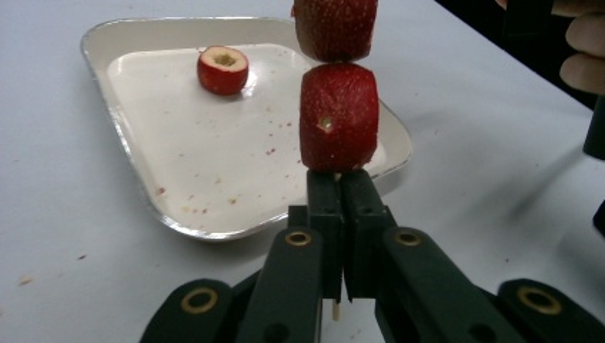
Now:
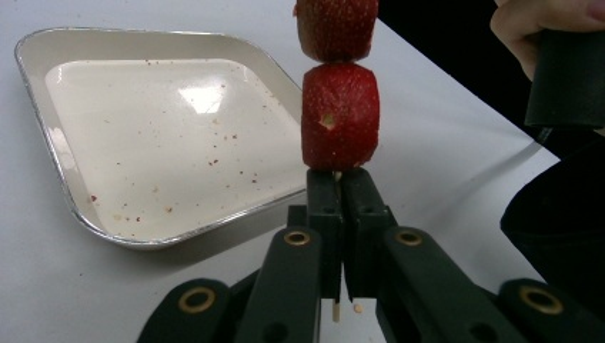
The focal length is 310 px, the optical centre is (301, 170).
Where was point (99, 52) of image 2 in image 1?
[153, 42]
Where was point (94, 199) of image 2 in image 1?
[163, 191]
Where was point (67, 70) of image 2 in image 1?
[126, 62]
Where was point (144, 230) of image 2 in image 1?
[212, 222]
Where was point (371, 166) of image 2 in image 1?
[426, 154]
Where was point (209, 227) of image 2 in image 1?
[276, 220]
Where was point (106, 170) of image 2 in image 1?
[170, 162]
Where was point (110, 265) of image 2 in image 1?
[183, 256]
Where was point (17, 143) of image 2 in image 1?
[89, 137]
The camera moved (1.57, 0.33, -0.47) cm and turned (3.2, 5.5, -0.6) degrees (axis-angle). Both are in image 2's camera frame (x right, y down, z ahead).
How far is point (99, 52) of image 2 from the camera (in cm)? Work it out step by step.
Same point in image 1: (153, 42)
Lens distortion: small
Corrected for the turn = (153, 42) rotated by (-3.2, -5.5, 0.6) degrees = (120, 54)
Disparity in x = 120 - 99 = 21 px
Pixels from centre = 120 - 301 = -181 px
Depth = (focal length × move right - pixels from centre × move ahead) / disparity = (310 × 1.57 - (-181) × (-0.47)) / 21 = (486.7 - 85.07) / 21 = 401.63 / 21 = 19.1 cm
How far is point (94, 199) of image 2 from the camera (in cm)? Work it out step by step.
Same point in image 1: (163, 191)
Lens distortion: small
Corrected for the turn = (163, 191) rotated by (-3.2, -5.5, 0.6) degrees = (124, 208)
Disparity in x = 124 - 94 = 30 px
Pixels from centre = 124 - 301 = -177 px
Depth = (focal length × move right - pixels from centre × move ahead) / disparity = (310 × 1.57 - (-177) × (-0.47)) / 30 = (486.7 - 83.19) / 30 = 403.51 / 30 = 13.5 cm
